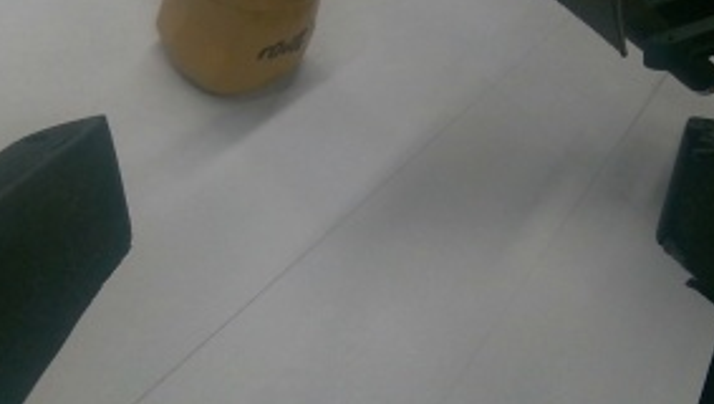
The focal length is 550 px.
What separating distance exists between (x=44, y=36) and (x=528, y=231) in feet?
0.939

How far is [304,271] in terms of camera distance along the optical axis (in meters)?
0.260

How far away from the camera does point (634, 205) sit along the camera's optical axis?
36.2 cm

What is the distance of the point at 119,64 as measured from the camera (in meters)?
0.290

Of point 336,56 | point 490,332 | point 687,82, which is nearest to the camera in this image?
point 490,332

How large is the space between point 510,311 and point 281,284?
121mm

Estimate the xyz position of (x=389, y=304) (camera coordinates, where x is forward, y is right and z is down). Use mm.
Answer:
(266, 16, 49)

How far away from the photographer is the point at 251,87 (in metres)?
0.295

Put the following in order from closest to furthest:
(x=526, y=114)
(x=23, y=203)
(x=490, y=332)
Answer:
(x=23, y=203), (x=490, y=332), (x=526, y=114)

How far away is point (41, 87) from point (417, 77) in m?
0.219

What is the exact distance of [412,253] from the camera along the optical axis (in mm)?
285

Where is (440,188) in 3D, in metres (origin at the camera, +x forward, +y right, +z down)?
(0.315, 0.048, -0.008)

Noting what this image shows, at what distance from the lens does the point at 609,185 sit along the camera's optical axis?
0.364 metres

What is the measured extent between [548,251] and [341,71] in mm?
164

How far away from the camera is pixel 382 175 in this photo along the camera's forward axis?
12.08 inches

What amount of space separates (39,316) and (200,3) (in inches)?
8.69

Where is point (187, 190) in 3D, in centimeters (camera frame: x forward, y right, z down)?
(26.4, -8.1, -0.6)

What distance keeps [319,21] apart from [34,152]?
1.012 feet

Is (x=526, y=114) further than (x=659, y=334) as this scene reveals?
Yes

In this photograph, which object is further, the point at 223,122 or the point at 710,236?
the point at 223,122

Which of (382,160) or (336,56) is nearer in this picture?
(382,160)

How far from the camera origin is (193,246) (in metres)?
0.250

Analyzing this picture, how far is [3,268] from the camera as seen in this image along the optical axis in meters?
0.063
